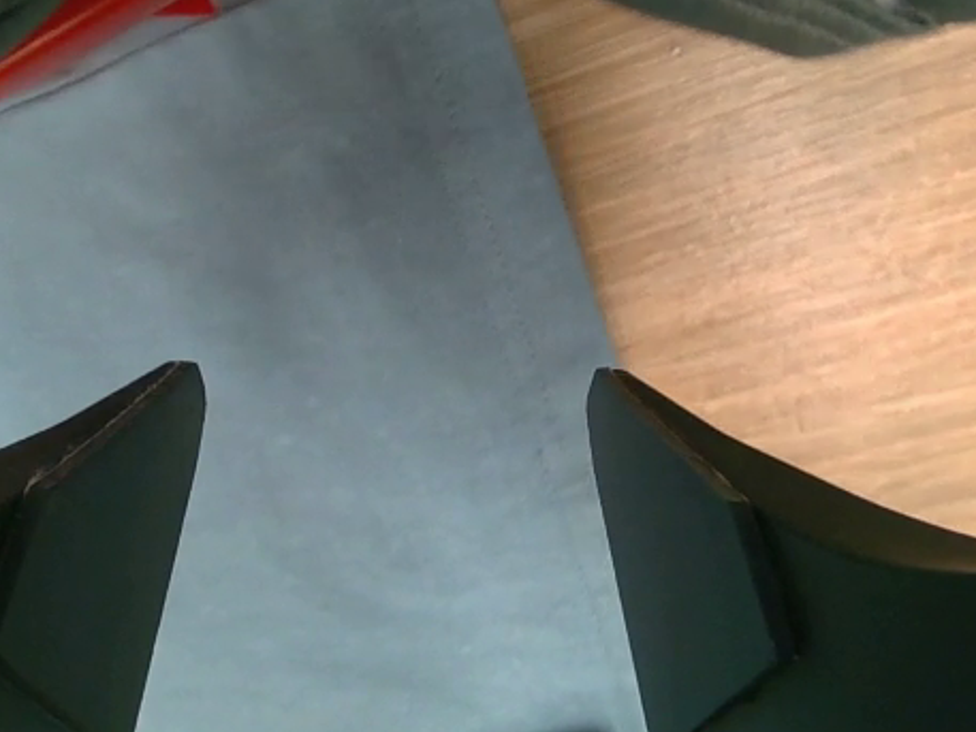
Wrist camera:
### How much further along its pointing direction must the tool tip go to reach the level of the cloth @ (x=295, y=195)? Report lengths in m. Digits only.
0.049

### Check whether the end effector's approach axis comes within 0.01 m of the cloth @ (x=295, y=195).
No.

